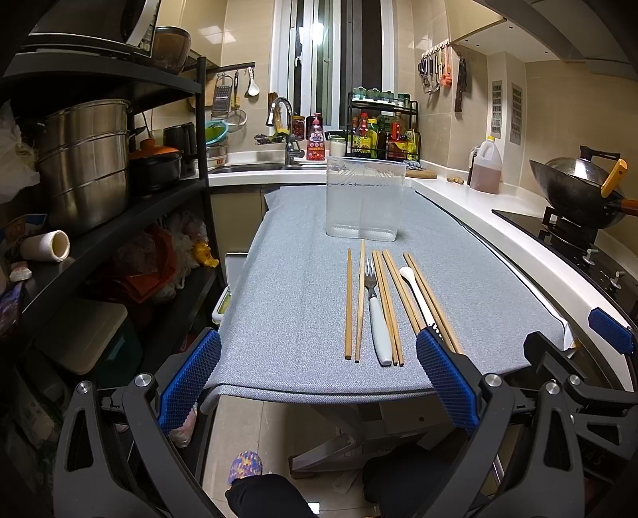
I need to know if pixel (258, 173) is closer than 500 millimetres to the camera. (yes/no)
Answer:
no
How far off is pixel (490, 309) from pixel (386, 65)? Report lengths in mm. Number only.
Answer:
1574
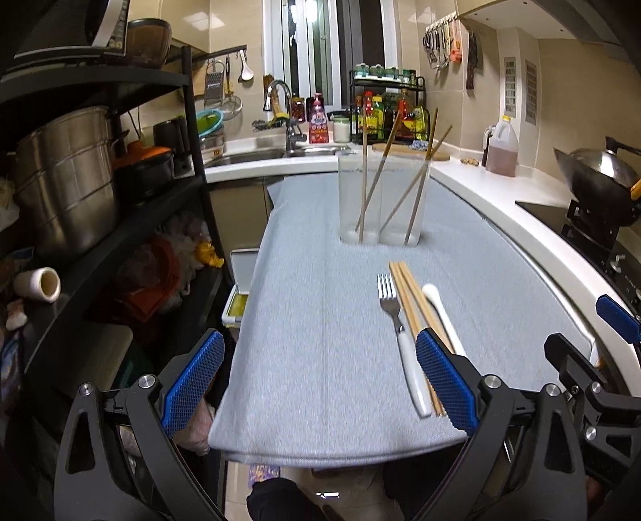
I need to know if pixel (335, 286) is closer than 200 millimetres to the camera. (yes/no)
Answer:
no
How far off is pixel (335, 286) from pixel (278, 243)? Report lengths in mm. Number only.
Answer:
161
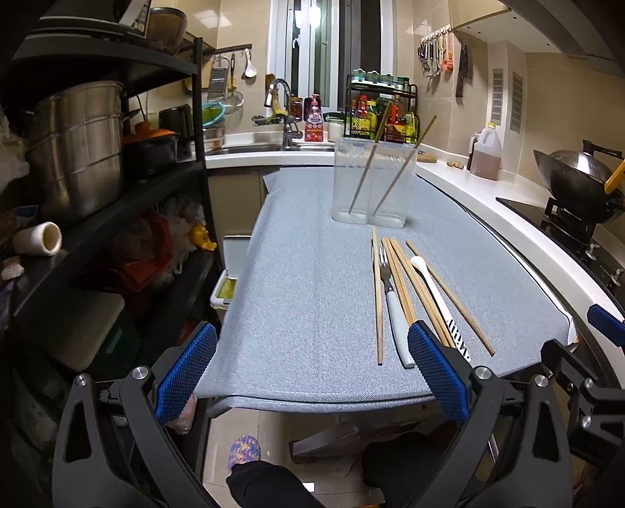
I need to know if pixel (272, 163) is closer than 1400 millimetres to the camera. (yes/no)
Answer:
yes
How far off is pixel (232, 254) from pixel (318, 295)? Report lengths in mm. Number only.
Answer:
812
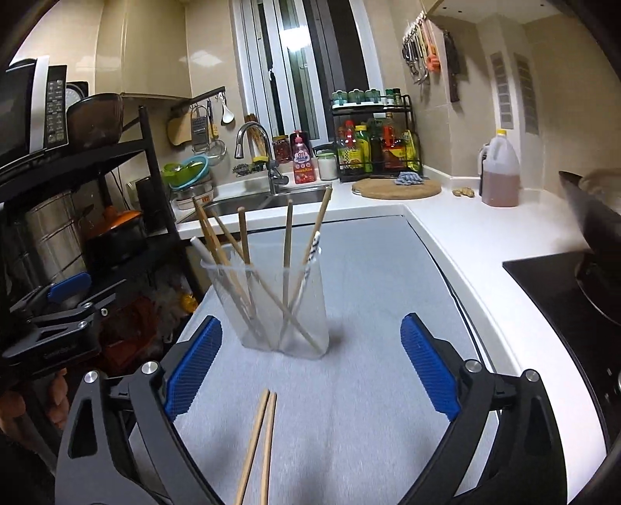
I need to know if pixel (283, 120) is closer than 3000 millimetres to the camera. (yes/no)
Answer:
yes
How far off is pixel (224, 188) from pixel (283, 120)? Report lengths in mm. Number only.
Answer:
523
